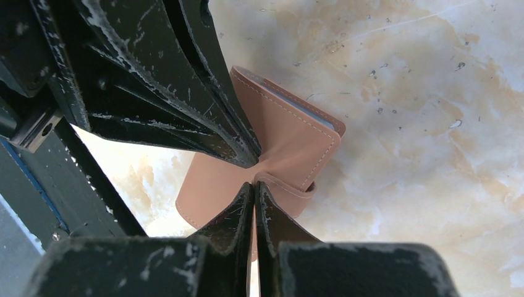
Prompt: Is the pointing axis of your fingers within 4.9 centimetres of the card holder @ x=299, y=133?
Response: Yes

Prompt: What is the remaining forward travel for the fingers to reach the card holder?
Response: About 1.7 centimetres

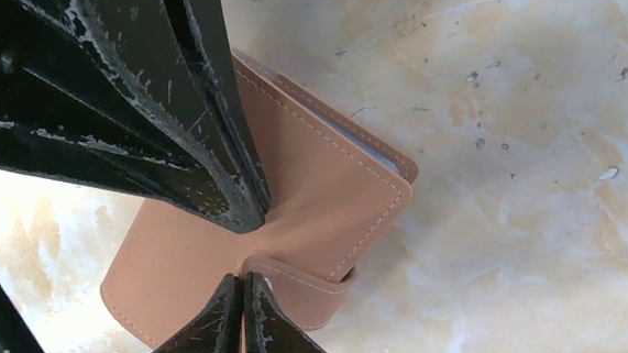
Prompt: What is the remaining forward travel for the fingers to reach the card holder @ x=339, y=176?
Response: About 1.9 centimetres

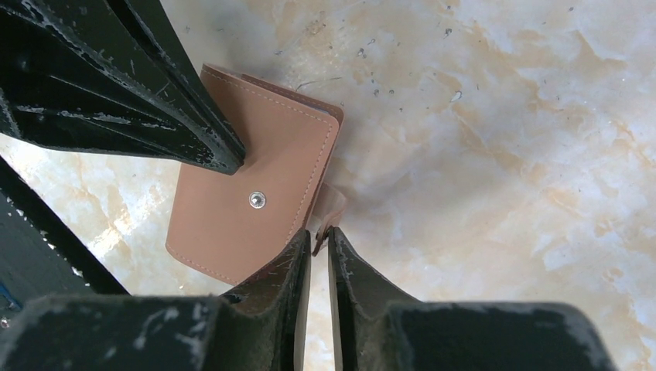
Prompt: What is the remaining forward travel for the fingers to reach the strap?
Response: About 3.5 centimetres

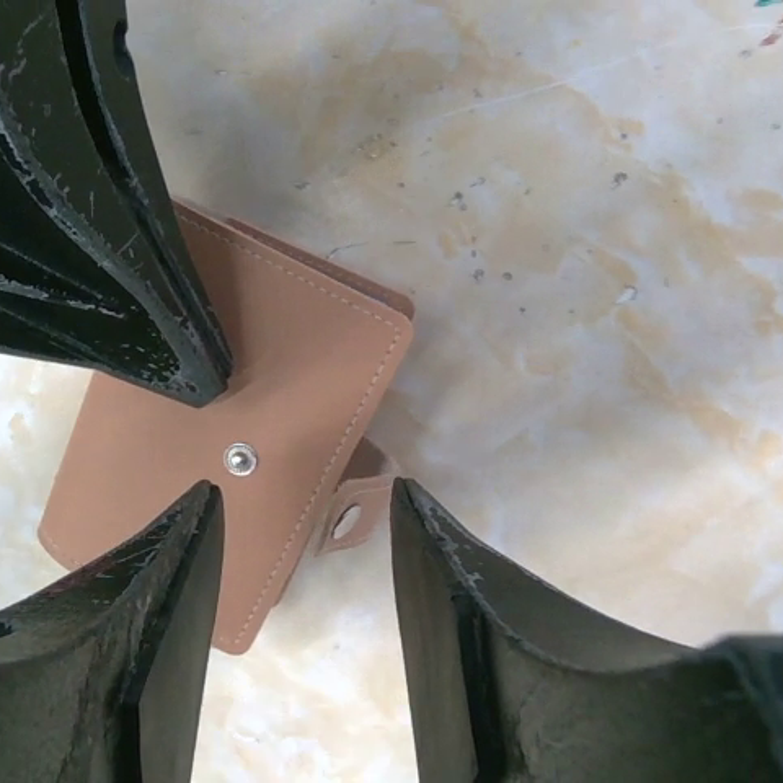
Prompt: What is the remaining forward travel for the fingers to reach the card holder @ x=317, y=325?
Response: About 4.4 centimetres

